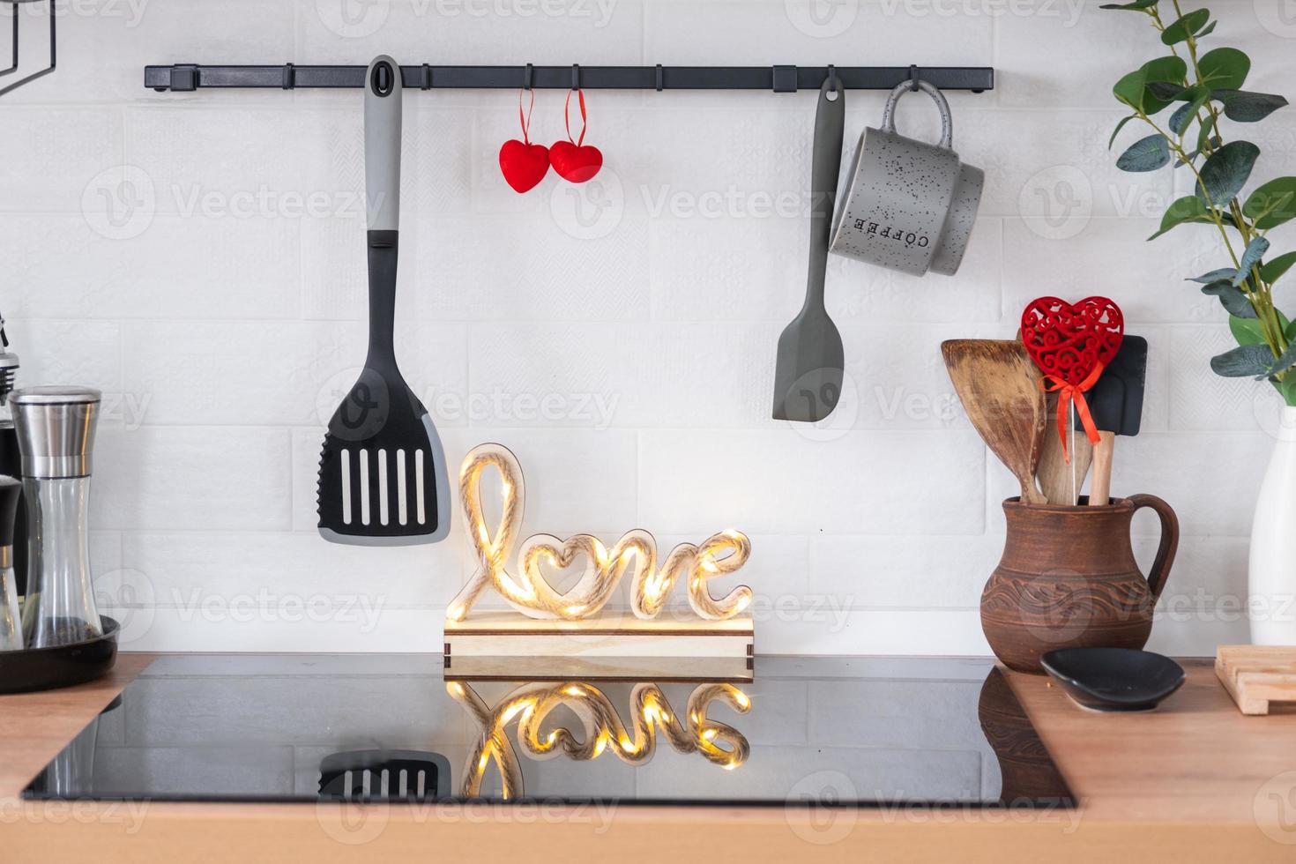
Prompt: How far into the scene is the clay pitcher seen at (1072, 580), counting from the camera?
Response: About 44.8 inches

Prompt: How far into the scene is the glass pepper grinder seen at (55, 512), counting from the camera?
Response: About 44.8 inches

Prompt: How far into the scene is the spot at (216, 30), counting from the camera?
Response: About 48.2 inches

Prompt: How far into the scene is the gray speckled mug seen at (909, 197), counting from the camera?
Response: About 46.0 inches

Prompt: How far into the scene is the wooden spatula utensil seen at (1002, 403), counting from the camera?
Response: About 46.5 inches

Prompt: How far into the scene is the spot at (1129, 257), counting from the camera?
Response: About 48.3 inches

